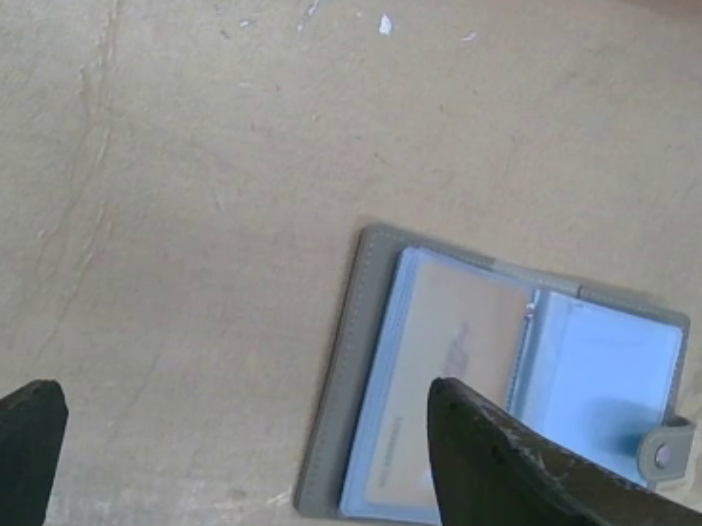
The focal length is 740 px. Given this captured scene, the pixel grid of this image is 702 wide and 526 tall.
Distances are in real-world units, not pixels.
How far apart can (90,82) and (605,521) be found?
0.612ft

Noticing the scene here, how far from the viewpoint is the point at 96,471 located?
219 millimetres

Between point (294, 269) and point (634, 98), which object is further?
point (634, 98)

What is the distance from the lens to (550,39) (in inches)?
11.89

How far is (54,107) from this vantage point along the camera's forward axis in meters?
0.208

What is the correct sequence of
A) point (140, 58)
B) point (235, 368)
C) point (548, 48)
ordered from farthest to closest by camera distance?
1. point (548, 48)
2. point (235, 368)
3. point (140, 58)

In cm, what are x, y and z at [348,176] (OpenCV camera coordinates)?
(-0.1, -3.0, 25.8)

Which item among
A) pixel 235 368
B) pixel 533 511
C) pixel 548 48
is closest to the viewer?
pixel 533 511

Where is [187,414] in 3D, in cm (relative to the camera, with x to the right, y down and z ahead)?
(-5.2, 4.8, 23.3)

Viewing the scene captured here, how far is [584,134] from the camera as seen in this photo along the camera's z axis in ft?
1.029

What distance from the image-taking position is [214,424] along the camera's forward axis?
237mm

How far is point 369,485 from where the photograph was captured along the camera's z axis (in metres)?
0.258

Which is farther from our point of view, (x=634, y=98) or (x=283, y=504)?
(x=634, y=98)

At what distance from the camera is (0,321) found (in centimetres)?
20.3

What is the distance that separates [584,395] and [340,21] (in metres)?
0.170

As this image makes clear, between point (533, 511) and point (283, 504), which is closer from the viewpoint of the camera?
point (533, 511)

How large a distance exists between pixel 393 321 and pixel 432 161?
6.2 centimetres

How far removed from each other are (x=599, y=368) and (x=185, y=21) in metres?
0.202

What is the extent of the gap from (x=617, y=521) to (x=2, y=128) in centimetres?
18.6

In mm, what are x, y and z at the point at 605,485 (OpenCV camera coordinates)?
(31, 27, 94)

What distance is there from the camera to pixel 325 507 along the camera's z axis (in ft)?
0.844

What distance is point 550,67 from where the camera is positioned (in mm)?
303

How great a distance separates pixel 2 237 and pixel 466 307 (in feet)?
0.519
